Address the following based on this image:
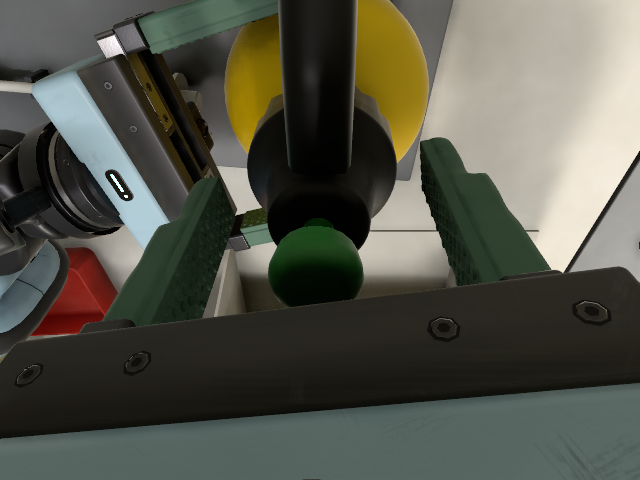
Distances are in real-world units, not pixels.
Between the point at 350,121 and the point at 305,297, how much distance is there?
0.051 m

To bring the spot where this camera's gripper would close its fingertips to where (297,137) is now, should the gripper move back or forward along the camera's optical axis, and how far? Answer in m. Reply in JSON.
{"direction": "back", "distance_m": 0.041}

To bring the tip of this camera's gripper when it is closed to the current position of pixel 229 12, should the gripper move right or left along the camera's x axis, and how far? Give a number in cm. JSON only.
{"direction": "left", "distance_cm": 3.9}

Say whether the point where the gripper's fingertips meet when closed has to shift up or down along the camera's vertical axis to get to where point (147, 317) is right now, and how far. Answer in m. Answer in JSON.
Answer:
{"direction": "down", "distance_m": 0.041}

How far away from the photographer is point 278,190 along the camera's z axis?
0.394 ft

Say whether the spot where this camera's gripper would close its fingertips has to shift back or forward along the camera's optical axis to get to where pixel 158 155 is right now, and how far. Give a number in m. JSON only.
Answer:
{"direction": "forward", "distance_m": 0.044}

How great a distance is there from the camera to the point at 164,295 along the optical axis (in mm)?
100

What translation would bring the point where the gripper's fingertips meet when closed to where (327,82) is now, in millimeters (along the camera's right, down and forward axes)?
(1, -17, -53)

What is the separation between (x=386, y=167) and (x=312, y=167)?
3.9cm

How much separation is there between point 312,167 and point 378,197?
0.041m

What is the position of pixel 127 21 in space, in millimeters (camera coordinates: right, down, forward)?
(-83, -94, 168)

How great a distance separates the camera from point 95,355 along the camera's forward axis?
0.227 ft

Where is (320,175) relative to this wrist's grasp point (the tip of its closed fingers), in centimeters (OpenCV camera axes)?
(0.0, 0.3, -3.5)

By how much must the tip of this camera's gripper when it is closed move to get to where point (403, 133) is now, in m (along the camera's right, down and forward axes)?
(0.043, -0.033, 0.054)

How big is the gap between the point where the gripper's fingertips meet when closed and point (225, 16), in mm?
85

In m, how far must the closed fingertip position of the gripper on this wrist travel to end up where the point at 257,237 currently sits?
0.099

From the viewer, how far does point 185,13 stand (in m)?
0.168

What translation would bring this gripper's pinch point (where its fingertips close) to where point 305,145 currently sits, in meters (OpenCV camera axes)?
(-0.005, -0.004, -0.041)

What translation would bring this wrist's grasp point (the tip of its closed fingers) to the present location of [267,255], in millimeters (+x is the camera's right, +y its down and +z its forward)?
(-61, 40, 300)

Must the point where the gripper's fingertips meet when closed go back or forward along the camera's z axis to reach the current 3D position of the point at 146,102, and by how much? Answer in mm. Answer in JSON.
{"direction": "forward", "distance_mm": 34}
